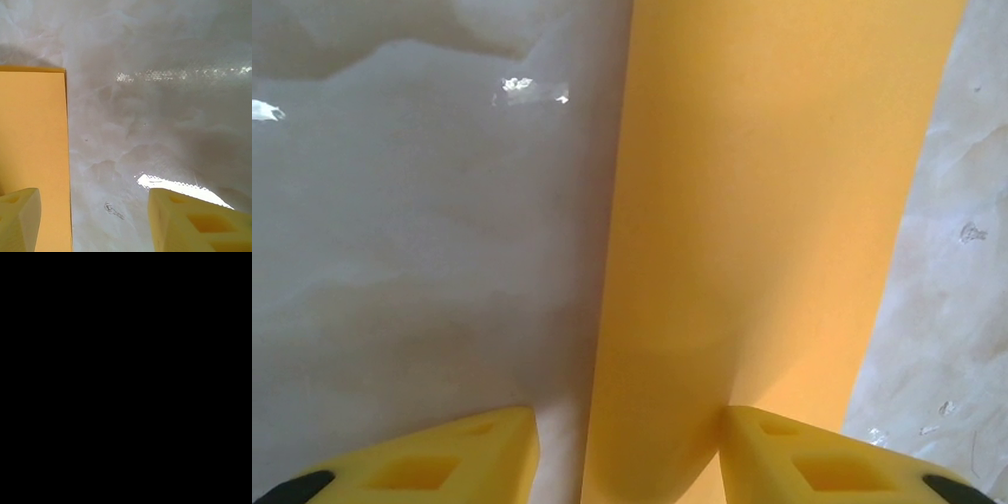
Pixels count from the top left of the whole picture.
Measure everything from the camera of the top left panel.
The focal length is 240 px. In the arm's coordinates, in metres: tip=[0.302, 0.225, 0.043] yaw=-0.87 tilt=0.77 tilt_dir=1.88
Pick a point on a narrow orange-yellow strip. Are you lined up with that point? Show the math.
Narrow orange-yellow strip: pixel (21, 131)
Going straight down, the gripper lands at: (139, 171)
Error right in the picture ≈ -0.086 m
Error up in the picture ≈ 0.007 m
Picture right, in the arm's axes = (cos(yaw), sin(yaw)) = (cos(-0.87), sin(-0.87)) = (0.645, -0.764)
Picture up, in the arm's axes = (-sin(yaw), cos(yaw)) = (0.764, 0.645)
Move = error right × picture right + error up × picture up = -0.086 × (0.645, -0.764) + 0.007 × (0.764, 0.645) = (-0.050, 0.070) m
New position = tip + move = (0.302, 0.225) + (-0.050, 0.070) = (0.252, 0.295) m
Distance to move = √((-0.050)² + 0.070²) = 0.086 m
Lined up (within 0.02 m)? 0.086 ≥ 0.02, so no
